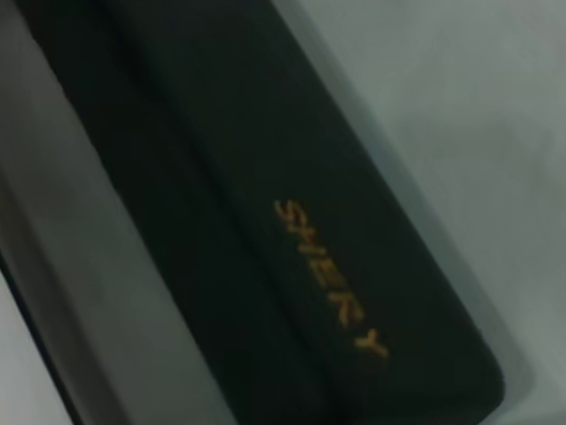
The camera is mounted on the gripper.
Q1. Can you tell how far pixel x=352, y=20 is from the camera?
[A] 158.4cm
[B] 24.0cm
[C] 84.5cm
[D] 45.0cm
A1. B

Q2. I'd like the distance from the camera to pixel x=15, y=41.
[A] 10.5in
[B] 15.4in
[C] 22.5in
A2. A

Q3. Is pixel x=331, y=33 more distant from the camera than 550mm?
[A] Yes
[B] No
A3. B

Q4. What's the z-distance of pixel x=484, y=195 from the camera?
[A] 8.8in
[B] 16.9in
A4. A

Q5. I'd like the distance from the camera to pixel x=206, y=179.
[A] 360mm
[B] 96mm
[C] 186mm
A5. C

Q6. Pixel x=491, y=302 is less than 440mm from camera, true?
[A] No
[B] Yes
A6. B

